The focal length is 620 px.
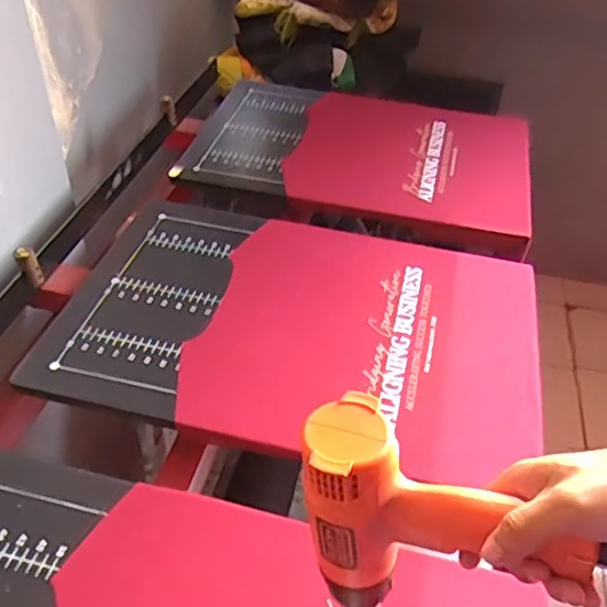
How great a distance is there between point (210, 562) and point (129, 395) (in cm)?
22.7

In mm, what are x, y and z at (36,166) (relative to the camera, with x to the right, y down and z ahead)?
(-382, -196, 894)

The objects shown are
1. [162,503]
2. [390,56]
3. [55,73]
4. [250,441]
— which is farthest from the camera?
[390,56]

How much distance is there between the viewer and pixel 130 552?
0.574 meters

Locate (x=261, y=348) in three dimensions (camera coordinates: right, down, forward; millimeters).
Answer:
(-53, 56, 781)

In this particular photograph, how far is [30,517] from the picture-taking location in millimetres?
600

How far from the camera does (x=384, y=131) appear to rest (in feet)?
4.113

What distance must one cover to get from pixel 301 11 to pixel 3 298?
3.182ft

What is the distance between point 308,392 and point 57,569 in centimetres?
31.9

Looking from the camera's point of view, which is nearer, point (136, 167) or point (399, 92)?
point (136, 167)

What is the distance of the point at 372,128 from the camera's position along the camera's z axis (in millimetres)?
1242

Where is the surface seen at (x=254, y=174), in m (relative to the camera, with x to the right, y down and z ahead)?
(-0.086, -0.227, 1.094)

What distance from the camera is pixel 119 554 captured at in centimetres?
57.3

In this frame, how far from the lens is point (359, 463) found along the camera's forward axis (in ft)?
1.247

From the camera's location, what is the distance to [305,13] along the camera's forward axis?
1407 mm

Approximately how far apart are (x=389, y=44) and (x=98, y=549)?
139.6 centimetres

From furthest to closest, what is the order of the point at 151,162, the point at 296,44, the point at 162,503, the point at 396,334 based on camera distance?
the point at 296,44
the point at 151,162
the point at 396,334
the point at 162,503

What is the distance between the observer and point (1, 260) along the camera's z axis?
0.851m

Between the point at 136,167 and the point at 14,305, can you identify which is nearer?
the point at 14,305

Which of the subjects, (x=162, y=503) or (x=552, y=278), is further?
(x=552, y=278)

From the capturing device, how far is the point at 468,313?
0.844 m

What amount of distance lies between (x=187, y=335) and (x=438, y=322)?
13.01 inches

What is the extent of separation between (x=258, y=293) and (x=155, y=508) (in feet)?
1.102
